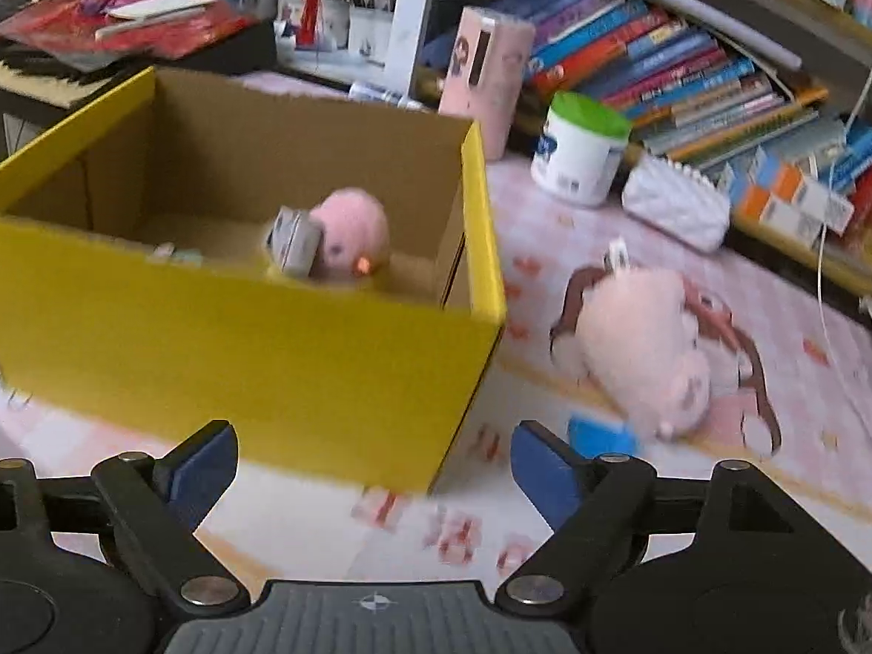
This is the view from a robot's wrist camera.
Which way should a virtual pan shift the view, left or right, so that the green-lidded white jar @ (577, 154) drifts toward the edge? Left
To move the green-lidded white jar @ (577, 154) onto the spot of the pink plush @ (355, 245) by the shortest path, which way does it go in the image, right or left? Left
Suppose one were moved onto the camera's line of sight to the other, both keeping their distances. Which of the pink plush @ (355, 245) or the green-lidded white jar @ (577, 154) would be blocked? The green-lidded white jar
